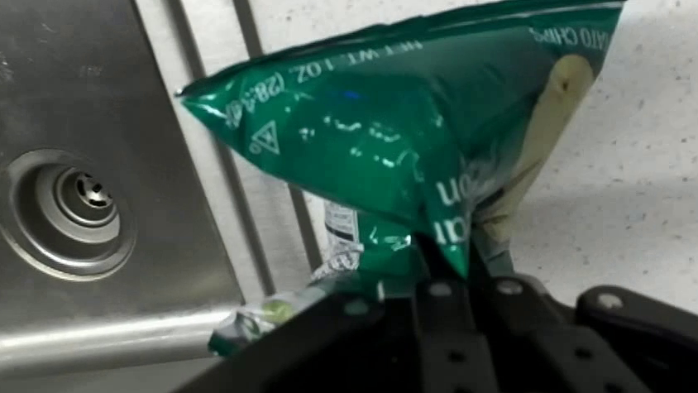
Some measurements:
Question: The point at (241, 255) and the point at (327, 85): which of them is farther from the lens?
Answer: point at (241, 255)

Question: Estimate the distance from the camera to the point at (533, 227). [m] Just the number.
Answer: 0.297

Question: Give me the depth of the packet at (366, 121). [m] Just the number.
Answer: 0.124

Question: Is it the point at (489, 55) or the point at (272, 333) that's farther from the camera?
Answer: point at (489, 55)

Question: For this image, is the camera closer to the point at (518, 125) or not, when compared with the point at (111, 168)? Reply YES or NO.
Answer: YES

